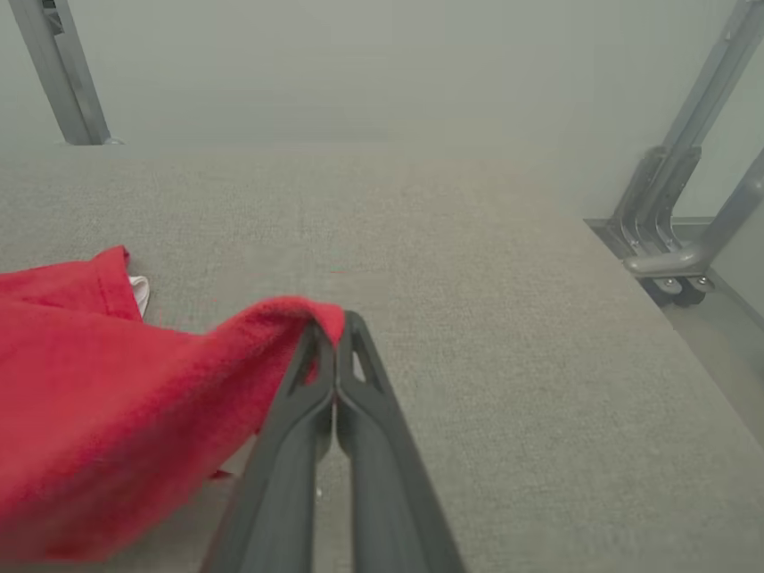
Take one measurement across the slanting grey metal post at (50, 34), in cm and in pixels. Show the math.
Actual size ≈ 7.3 cm
Edges: (27, 44), (74, 25)
Size in pixels = √((74 - 27)² + (44 - 25)²) = 51 px
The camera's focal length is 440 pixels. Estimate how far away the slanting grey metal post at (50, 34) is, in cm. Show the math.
Distance = focal length · actual size / size in pixels = 440 · 7.3 / 51 = 63.0 cm
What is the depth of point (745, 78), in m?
0.652
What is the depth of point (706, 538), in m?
0.185
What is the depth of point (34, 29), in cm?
59.3
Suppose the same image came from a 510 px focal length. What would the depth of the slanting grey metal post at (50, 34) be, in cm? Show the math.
Distance = focal length · actual size / size in pixels = 510 · 7.3 / 51 = 73.0 cm
